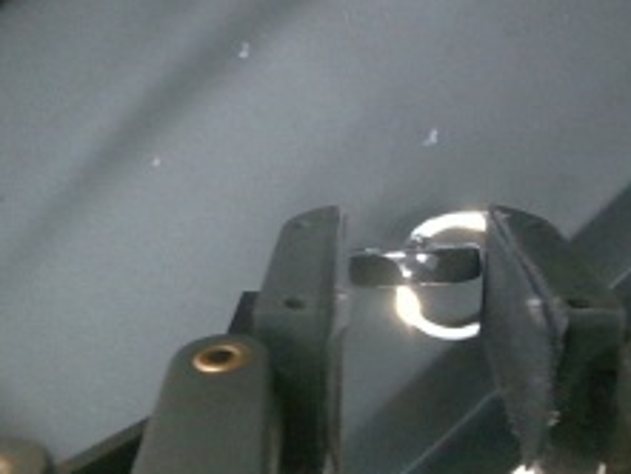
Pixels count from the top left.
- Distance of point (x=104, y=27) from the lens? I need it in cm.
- 14.5 cm
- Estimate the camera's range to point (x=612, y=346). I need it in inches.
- 2.9 in
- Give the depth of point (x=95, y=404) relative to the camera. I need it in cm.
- 15.2 cm
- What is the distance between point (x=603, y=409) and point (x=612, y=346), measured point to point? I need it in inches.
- 0.3 in
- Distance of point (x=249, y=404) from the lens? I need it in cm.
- 6.5 cm
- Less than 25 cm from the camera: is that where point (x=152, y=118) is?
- yes
